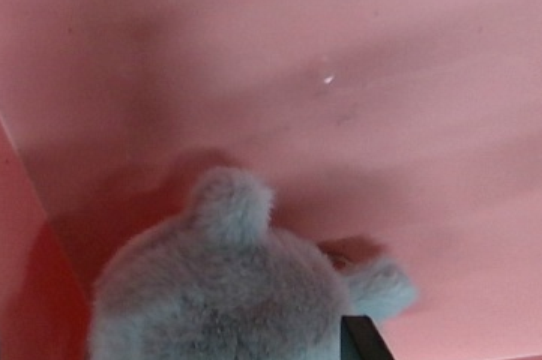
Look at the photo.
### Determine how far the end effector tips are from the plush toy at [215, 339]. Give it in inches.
0.5 inches

